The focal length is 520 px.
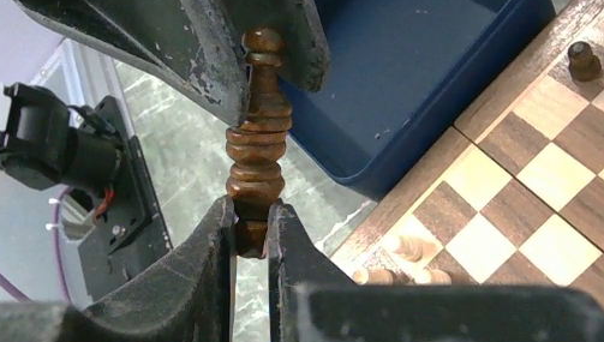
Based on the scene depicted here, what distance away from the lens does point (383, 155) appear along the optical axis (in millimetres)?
333

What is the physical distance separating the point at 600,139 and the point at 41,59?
2.487 ft

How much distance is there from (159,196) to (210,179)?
73 millimetres

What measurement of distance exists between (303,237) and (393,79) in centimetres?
31.5

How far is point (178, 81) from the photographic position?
0.437 ft

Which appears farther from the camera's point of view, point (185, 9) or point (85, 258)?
point (85, 258)

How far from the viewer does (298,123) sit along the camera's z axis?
451 millimetres

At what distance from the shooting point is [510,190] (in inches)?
12.30

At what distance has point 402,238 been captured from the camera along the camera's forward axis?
1.111ft

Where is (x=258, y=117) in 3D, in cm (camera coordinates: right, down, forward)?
(-1.2, -1.4, 13.8)

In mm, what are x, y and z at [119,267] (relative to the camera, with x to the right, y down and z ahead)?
(-188, 99, 533)

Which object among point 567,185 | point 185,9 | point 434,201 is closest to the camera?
point 185,9

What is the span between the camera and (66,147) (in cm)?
51.5

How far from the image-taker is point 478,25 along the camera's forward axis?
1.238 ft

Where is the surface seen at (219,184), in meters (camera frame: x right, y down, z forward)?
(-0.079, 0.012, 0.490)

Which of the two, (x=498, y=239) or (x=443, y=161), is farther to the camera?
(x=443, y=161)

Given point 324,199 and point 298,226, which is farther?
point 324,199

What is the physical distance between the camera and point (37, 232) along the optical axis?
0.65 metres

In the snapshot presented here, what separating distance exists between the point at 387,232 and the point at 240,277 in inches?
5.97

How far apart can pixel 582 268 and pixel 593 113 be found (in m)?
0.09

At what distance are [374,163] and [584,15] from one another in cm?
15.4

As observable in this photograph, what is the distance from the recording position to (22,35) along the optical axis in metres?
0.73

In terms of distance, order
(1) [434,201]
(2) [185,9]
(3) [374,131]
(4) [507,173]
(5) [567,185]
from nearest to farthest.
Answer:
(2) [185,9] → (5) [567,185] → (4) [507,173] → (1) [434,201] → (3) [374,131]
